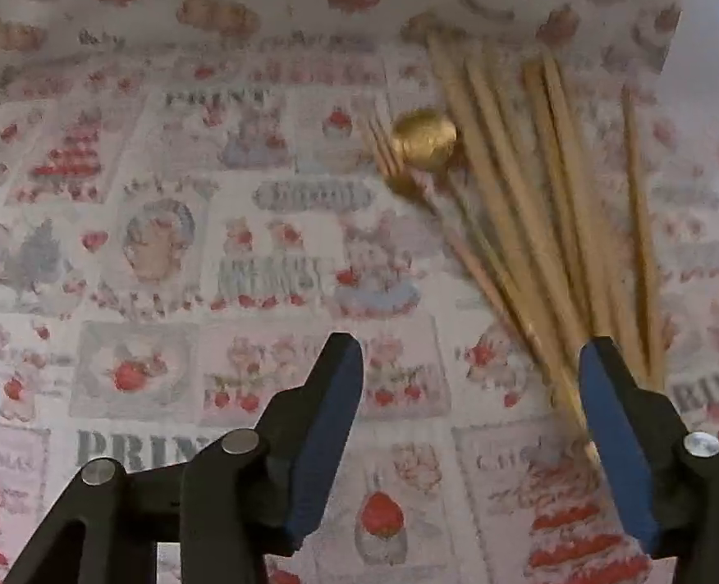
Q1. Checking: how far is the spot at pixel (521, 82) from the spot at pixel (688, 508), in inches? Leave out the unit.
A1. 9.6

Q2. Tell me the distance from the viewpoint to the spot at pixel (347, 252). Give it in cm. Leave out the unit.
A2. 17.5

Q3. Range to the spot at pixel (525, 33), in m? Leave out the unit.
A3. 0.265

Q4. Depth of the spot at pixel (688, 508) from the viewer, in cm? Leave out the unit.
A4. 6.2

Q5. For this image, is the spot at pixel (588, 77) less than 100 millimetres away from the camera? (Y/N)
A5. N

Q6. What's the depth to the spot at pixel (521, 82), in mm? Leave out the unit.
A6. 248

